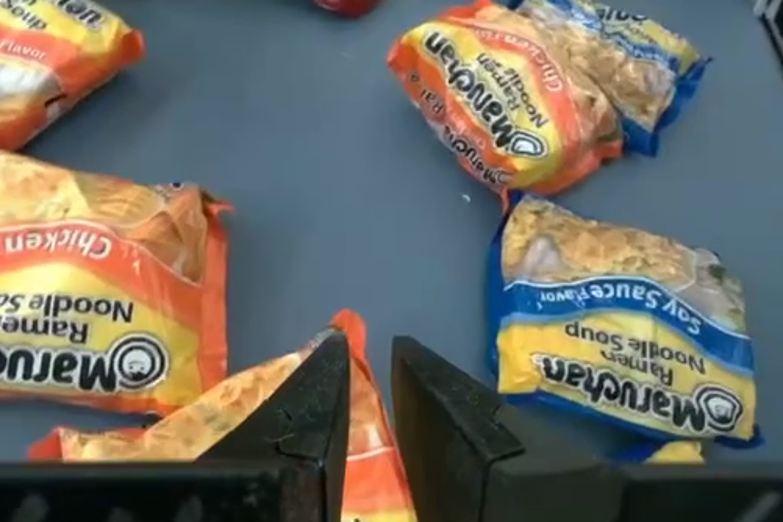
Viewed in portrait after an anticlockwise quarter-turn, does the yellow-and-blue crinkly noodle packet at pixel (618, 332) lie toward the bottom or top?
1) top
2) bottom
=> 1
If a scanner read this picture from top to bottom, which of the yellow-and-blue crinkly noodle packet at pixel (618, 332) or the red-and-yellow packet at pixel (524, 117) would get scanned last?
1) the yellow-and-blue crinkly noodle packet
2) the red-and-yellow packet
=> 1
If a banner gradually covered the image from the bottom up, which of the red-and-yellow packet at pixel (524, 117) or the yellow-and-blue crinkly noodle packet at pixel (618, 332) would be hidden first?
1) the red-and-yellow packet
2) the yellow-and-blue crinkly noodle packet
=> 2
